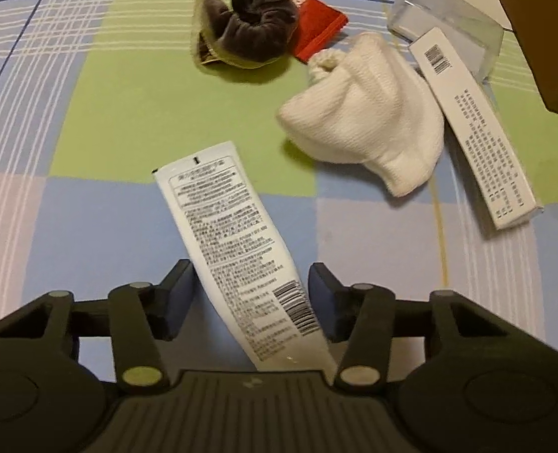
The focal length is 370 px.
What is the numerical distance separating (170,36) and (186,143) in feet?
0.284

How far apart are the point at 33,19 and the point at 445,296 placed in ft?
1.048

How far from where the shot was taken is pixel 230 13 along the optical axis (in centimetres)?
17.9

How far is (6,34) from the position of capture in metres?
0.205

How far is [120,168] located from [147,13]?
126 mm

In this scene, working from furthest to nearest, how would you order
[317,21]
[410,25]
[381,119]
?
[410,25]
[317,21]
[381,119]

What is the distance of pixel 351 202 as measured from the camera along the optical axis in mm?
191

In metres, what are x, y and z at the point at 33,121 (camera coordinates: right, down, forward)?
(-0.151, -0.061, 0.185)

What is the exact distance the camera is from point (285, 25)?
0.630ft

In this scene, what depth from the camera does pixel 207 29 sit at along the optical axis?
181mm

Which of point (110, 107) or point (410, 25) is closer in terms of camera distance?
point (110, 107)

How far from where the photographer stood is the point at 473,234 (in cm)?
19.3

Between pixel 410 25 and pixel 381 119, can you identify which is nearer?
pixel 381 119

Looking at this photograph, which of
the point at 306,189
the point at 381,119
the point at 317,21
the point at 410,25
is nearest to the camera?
the point at 381,119

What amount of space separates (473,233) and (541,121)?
0.130 meters

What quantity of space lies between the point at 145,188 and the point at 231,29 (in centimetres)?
9.8

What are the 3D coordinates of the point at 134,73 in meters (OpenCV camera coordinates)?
(-0.089, -0.093, 0.203)

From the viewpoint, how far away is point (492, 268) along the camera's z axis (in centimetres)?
18.7

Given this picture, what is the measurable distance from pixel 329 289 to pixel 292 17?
158 millimetres

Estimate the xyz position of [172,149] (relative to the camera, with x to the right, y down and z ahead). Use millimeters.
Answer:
(-57, -40, 190)

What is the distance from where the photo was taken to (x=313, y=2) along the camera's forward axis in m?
0.206

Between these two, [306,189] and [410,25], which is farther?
[410,25]

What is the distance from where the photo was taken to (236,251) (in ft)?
0.526
